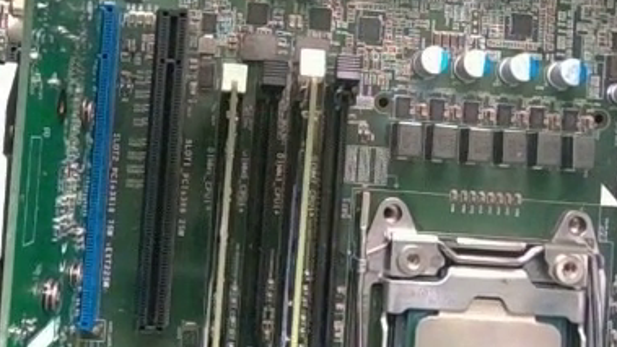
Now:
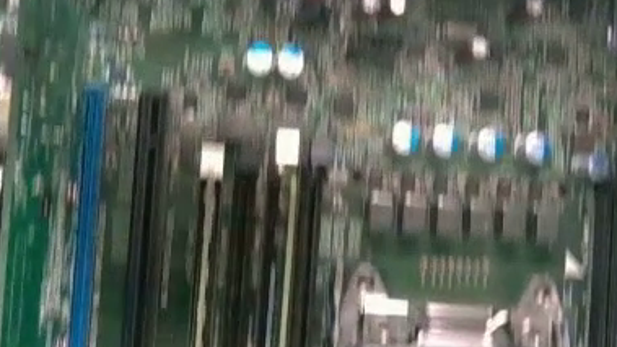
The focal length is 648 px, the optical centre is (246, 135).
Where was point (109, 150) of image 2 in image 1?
[124, 75]
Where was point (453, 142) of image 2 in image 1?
[485, 64]
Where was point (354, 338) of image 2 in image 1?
[381, 267]
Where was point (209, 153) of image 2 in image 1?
[231, 69]
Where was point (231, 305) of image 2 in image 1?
[253, 233]
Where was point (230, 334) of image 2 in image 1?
[251, 264]
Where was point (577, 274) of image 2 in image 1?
[613, 205]
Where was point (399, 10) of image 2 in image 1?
out of view
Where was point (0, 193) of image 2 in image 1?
[15, 79]
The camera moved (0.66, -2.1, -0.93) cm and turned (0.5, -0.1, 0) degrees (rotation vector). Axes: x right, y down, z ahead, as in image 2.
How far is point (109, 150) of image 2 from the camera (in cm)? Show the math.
In image 1: (124, 75)
Lens distortion: small
With the camera's turn undone = (124, 75) rotated by (-0.5, 0.1, 0) degrees = (125, 81)
Disparity in y = 81 - 150 = -69 px
Pixels from centre = 81 - 135 = -54 px
Depth = (focal length * move down - pixels from centre * move ahead) / disparity = (648 * (-2.1) - (-54) * (-0.93)) / (-69) = (-1360.8 - 50.22) / (-69) = -1411.02 / (-69) = 20.4 cm
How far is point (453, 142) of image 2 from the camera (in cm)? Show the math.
In image 1: (485, 64)
Lens distortion: small
With the camera's turn undone = (485, 64) rotated by (-0.5, 0.1, 0) degrees = (486, 70)
Disparity in y = 70 - 142 = -72 px
Pixels from centre = 70 - 135 = -65 px
Depth = (focal length * move down - pixels from centre * move ahead) / disparity = (648 * (-2.1) - (-65) * (-0.93)) / (-72) = (-1360.8 - 60.45) / (-72) = -1421.25 / (-72) = 19.7 cm
